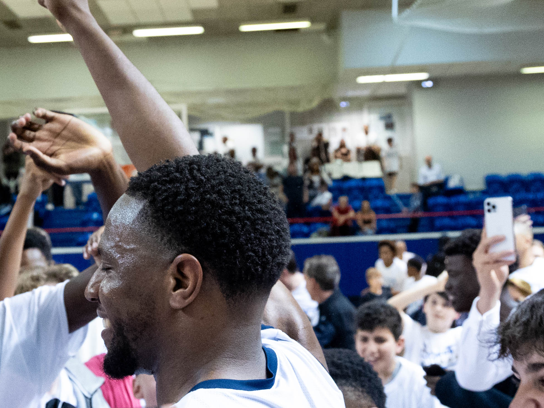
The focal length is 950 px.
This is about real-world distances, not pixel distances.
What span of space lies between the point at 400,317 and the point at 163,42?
1270 cm

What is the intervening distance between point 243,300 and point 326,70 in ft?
53.3

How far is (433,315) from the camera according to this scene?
6.49 meters

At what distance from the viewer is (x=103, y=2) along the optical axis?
1424 centimetres

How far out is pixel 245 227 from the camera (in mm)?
1368

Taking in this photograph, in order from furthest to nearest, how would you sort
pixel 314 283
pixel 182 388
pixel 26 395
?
pixel 314 283
pixel 26 395
pixel 182 388

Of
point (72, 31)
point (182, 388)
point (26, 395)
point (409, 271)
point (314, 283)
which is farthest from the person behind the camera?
point (409, 271)

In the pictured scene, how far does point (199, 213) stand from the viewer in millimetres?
1349

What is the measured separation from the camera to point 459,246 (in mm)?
5490

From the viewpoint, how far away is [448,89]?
1852cm

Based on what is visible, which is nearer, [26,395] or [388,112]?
[26,395]

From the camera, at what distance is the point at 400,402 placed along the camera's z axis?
4528 mm

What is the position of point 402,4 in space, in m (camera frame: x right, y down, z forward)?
(1.99, -3.09, 15.01)

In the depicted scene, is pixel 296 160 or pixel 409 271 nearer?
pixel 409 271

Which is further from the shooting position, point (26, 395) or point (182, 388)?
point (26, 395)

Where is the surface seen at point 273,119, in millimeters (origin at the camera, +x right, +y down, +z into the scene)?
(12, -1749, 19862)

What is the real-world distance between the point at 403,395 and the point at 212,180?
3.37 metres

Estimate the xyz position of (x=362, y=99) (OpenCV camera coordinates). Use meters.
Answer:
(1.77, -2.07, 19.17)

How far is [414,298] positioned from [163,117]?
6.13m

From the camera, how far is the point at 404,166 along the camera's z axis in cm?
1893

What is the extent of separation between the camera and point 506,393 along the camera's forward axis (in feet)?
14.9

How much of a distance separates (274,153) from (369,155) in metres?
2.43

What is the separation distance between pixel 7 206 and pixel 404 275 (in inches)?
274
